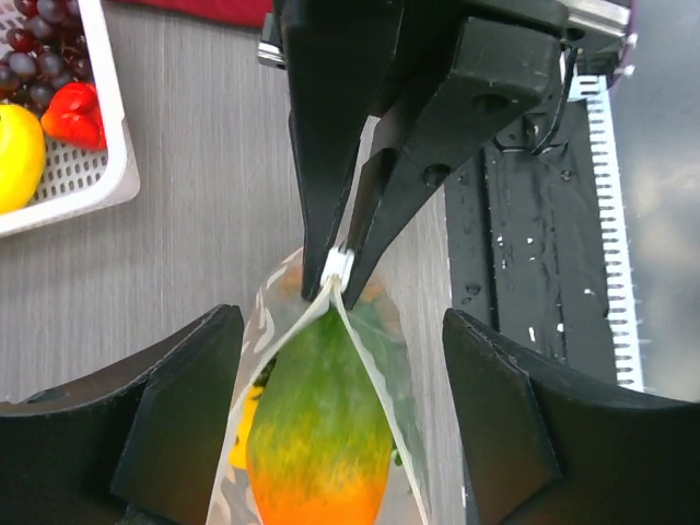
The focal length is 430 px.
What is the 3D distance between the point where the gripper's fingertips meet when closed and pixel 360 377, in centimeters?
4.2

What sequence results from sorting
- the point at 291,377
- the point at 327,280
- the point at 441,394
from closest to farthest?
the point at 327,280, the point at 291,377, the point at 441,394

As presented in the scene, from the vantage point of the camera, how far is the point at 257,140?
0.436m

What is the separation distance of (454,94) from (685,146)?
0.457 metres

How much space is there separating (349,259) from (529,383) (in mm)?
83

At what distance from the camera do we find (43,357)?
0.417m

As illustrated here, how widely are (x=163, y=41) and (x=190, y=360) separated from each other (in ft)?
1.533

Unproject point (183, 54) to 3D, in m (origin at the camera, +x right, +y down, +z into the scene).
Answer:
(-0.178, -0.223, 0.450)

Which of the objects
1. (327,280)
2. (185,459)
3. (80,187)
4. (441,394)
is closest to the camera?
(185,459)

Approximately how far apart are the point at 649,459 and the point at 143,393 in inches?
3.15

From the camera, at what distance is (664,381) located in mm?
391

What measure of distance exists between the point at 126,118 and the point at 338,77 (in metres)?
0.435

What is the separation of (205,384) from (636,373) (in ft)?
1.370

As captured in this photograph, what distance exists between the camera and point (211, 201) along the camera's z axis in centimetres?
43.0

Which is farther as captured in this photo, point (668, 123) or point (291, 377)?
point (668, 123)

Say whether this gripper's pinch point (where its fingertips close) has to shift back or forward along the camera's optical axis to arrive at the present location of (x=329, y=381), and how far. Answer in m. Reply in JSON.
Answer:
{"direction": "forward", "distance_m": 0.031}

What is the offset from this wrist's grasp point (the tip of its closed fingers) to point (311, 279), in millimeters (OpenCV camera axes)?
(-12, -13, 16)

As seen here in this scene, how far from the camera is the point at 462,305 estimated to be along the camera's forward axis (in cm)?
42.2

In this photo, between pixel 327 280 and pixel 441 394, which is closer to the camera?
pixel 327 280

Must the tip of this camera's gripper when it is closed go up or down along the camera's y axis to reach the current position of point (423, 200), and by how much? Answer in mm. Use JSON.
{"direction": "up", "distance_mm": 38}

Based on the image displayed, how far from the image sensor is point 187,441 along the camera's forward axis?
0.100 meters

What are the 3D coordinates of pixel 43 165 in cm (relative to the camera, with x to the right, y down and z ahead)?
(-29.9, -9.6, 41.2)

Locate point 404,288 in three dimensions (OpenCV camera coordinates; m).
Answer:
(0.051, 0.022, 0.412)

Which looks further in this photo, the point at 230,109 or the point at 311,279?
the point at 230,109

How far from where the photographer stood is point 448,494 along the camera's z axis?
388 mm

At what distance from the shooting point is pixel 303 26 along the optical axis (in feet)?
0.262

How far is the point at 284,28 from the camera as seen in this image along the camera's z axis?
8.2cm
